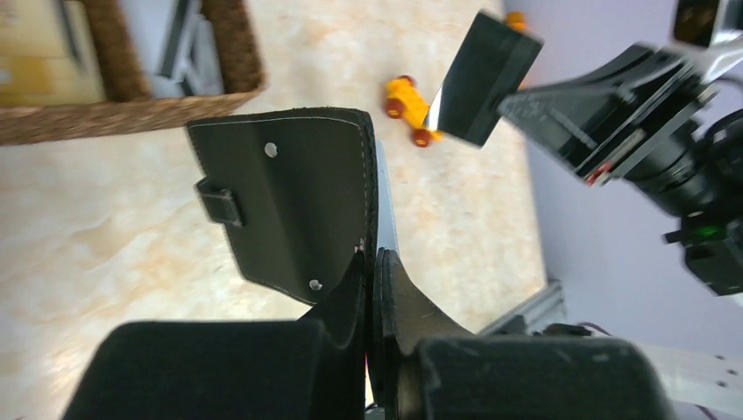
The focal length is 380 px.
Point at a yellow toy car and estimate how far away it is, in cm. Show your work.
Location: (406, 107)
Edges: (391, 81), (428, 145)
Size in pixels = √((428 - 391)² + (145 - 81)²) = 74 px
Real size ≈ 10.5 cm
Depth = focal length · real size / size in pixels = 380 · 10.5 / 74 = 53.9 cm
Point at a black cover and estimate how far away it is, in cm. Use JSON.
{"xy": [300, 194], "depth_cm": 15.5}
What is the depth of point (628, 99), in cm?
25.6
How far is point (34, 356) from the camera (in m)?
0.255
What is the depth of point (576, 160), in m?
0.278
